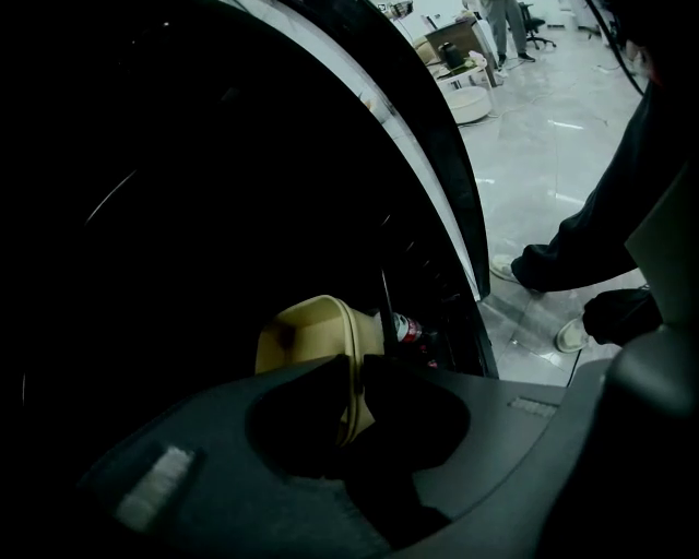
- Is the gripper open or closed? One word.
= Closed
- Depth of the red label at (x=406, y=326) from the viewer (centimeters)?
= 32.5
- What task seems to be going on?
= Handling a yellow container
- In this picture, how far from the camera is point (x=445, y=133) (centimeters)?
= 12.5
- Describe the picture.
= A dark gripper holds a pale yellow container by its edge inside a dark space, with a red-labelled bottle behind it and a person standing on a shiny floor to the right.
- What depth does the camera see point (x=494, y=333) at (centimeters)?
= 51.6
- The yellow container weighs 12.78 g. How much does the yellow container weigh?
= 12.78 g
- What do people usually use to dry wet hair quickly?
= A hair dryer
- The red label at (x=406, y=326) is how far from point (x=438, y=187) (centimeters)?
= 26.3
